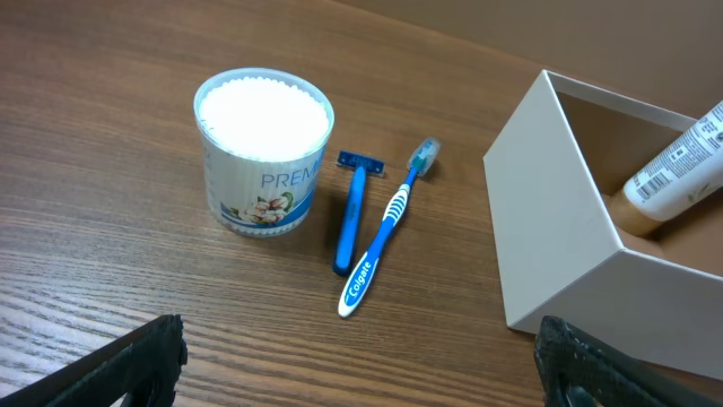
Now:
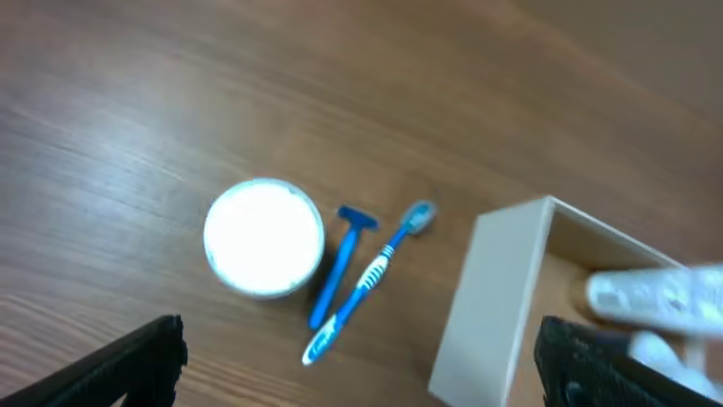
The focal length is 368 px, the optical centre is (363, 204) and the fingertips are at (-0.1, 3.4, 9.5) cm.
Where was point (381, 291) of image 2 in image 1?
[408, 228]
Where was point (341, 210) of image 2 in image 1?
[342, 156]
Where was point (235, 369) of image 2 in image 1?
[247, 335]
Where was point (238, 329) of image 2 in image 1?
[245, 284]
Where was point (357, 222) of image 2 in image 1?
[362, 164]
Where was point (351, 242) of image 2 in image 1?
[361, 186]
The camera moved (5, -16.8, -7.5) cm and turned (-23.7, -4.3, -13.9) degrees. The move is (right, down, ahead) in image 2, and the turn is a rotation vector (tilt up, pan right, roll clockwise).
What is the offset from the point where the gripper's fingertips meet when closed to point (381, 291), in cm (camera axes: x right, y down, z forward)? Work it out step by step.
Same point in image 1: (408, 228)
Lens distortion: small
Without the rotation = (408, 228) rotated by (23.7, 4.3, 13.9) degrees = (452, 86)
Parallax in y = 86 − 291 = -205 px
Pixels from centre = 86 − 204 = -118 px
Depth = (focal length × move down − pixels from centre × move ahead) / parallax = (368 × (-16.8) − (-118) × (-7.5)) / (-205) = (-6182.4 − 885) / (-205) = -7067.4 / (-205) = 34.5 cm
Right of the camera = (x − centre x) × depth / focal length = (381 − 363) × 34.5 / 368 = 1.7 cm
Down from the camera = (y − centre y) × depth / focal length = (291 − 204) × 34.5 / 368 = 8.2 cm
Offset = (right, down, depth) − fingertips = (1.7, 8.2, 34.5) − (-0.1, 3.4, 9.5) = (1.8, 4.8, 25.0) cm
If I closed now, would that point be between the fingertips? no
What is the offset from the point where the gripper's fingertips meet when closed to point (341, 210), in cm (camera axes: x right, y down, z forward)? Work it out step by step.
Same point in image 1: (342, 156)
Lens distortion: small
Without the rotation = (342, 156) rotated by (23.7, 4.3, 13.9) degrees = (403, -17)
Parallax in y = -17 − 210 = -227 px
Pixels from centre = -17 − 204 = -221 px
Depth = (focal length × move down − pixels from centre × move ahead) / parallax = (368 × (-16.8) − (-221) × (-7.5)) / (-227) = (-6182.4 − 1657.5) / (-227) = -7839.9 / (-227) = 34.5 cm
Right of the camera = (x − centre x) × depth / focal length = (341 − 363) × 34.5 / 368 = -2.1 cm
Down from the camera = (y − centre y) × depth / focal length = (210 − 204) × 34.5 / 368 = 0.6 cm
Offset = (right, down, depth) − fingertips = (-2.1, 0.6, 34.5) − (-0.1, 3.4, 9.5) = (-2.0, -2.8, 25.0) cm
If I closed now, would that point be between the fingertips? no
